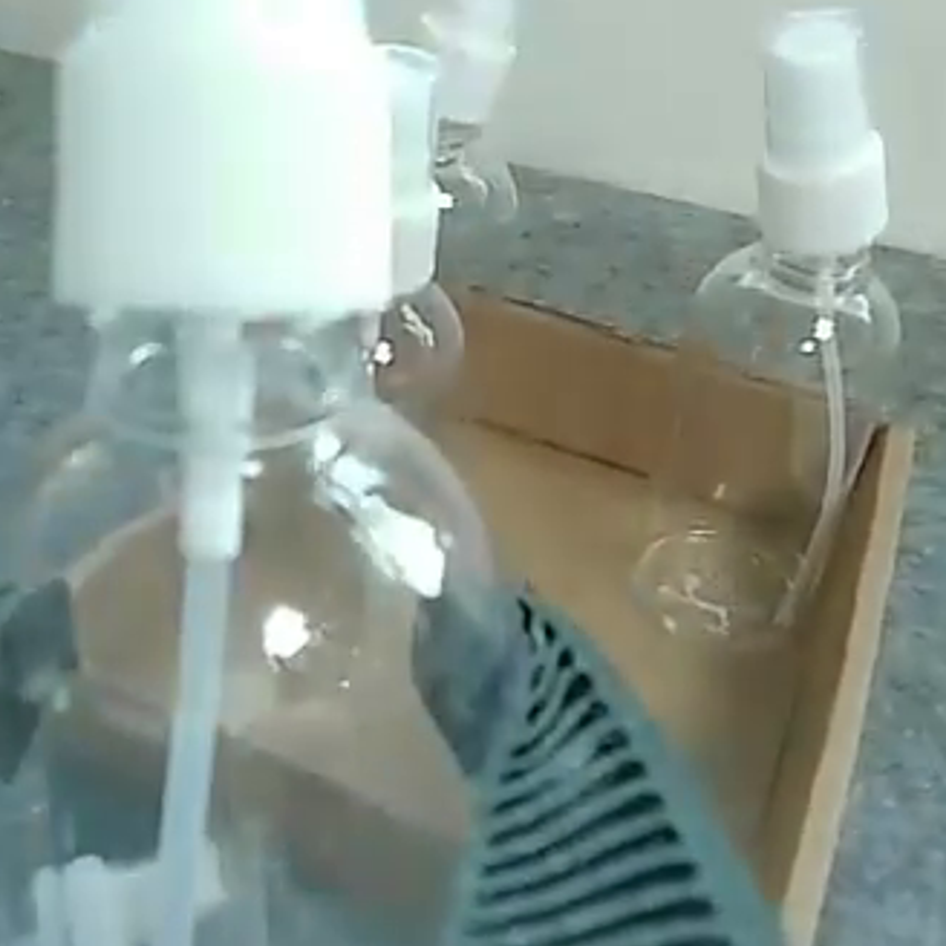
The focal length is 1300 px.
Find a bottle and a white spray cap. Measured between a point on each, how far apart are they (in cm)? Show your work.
Bottle: pixel (797, 315), depth ≈ 25.5 cm
White spray cap: pixel (823, 151), depth ≈ 23.3 cm
Offset in the image plane ≈ 2.9 cm
Depth offset = 25.5 - 23.3 = 2.2 cm
Distance = √(offset in the image plane² + depth offset²) = √(2.9² + 2.2²) = 3.6 cm
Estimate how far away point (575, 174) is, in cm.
48.1
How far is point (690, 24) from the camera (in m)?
0.438
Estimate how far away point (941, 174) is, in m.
0.432
